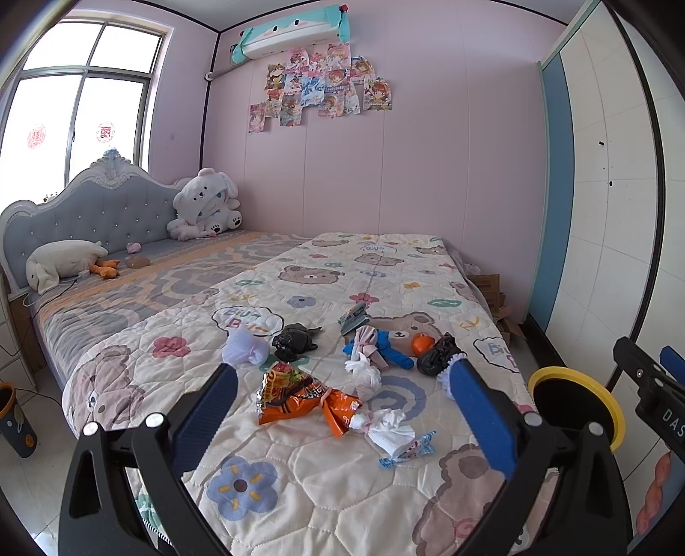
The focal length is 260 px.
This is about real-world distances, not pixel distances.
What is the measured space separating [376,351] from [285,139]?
6.569 ft

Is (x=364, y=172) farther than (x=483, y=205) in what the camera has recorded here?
Yes

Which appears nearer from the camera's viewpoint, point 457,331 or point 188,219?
point 457,331

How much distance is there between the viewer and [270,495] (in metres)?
0.20

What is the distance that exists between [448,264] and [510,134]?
3.832 feet

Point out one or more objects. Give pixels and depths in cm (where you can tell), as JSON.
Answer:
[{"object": "orange snack bag", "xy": [300, 396], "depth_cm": 30.0}, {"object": "crumpled white tissue", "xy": [388, 430], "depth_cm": 26.2}, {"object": "small dark bin", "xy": [15, 419]}, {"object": "small blue wrapper", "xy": [410, 451], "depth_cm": 25.0}, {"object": "blue glove", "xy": [392, 353], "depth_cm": 45.0}, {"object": "bear-print quilt", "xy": [326, 505], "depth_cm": 19.0}]

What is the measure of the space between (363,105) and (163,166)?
5.803 feet

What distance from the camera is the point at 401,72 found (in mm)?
1390

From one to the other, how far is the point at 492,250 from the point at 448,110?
3.421 feet

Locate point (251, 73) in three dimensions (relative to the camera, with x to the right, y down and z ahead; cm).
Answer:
(-83.6, -201.3, 169.6)

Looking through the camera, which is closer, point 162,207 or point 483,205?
point 483,205

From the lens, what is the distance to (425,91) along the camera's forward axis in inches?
55.04

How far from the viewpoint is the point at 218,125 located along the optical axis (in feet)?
6.49

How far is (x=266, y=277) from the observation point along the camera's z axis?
0.92 meters

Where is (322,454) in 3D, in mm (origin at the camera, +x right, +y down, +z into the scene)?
(-23, 183, 253)

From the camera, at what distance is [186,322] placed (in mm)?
533

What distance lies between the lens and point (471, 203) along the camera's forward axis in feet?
5.18

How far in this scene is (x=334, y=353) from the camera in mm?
485
